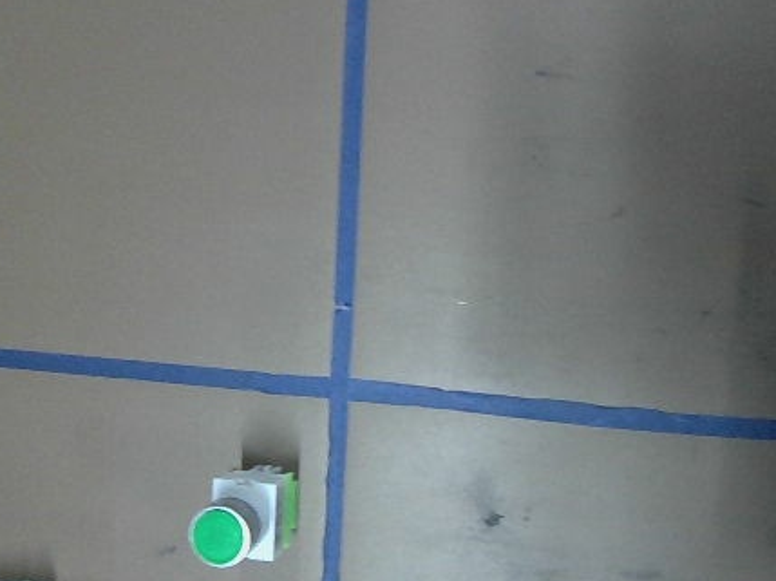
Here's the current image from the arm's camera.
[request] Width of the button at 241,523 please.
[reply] 2.6 cm
